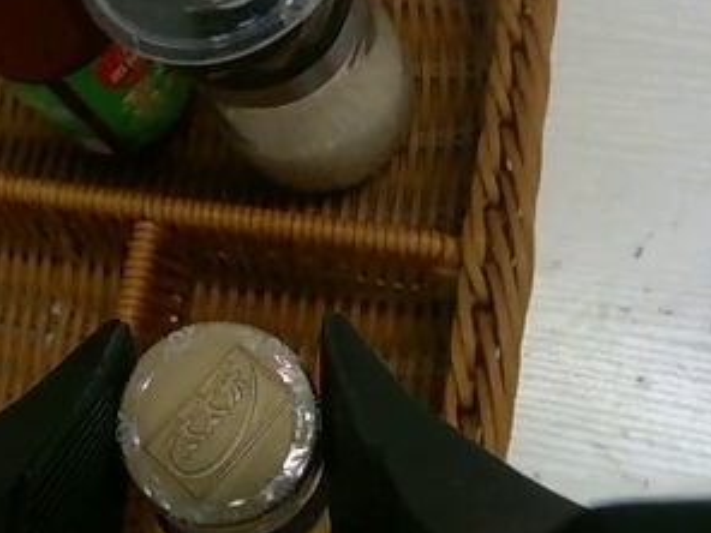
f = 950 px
<question>Between the point at (x=162, y=294) and the point at (x=22, y=490), which is at greater depth?
1) the point at (x=162, y=294) 2) the point at (x=22, y=490)</question>
<answer>1) the point at (x=162, y=294)</answer>
<question>Tell me how far into the scene the point at (x=623, y=495) sits, measured from the camera.
1) 208 mm 2) 296 mm</question>
<answer>2) 296 mm</answer>
<question>Does the camera see the point at (x=375, y=130) at a greater distance than the point at (x=289, y=382)?
1) Yes 2) No</question>
<answer>1) Yes</answer>
<question>How far into the scene is the point at (x=644, y=18), counting from the camera?
1) 1541 mm 2) 923 mm 3) 553 mm 4) 332 mm</question>
<answer>4) 332 mm</answer>
<question>Estimate the camera's range to the point at (x=178, y=315).
1) 297 mm 2) 1172 mm 3) 590 mm</question>
<answer>1) 297 mm</answer>
<question>The point at (x=289, y=382) is how far from the point at (x=22, y=490)?
1) 51 mm 2) 12 mm 3) 25 mm</question>
<answer>1) 51 mm</answer>
<question>From the point at (x=162, y=294), how far is the point at (x=375, y=130)?
1) 45 mm 2) 79 mm 3) 141 mm 4) 249 mm</question>
<answer>2) 79 mm</answer>
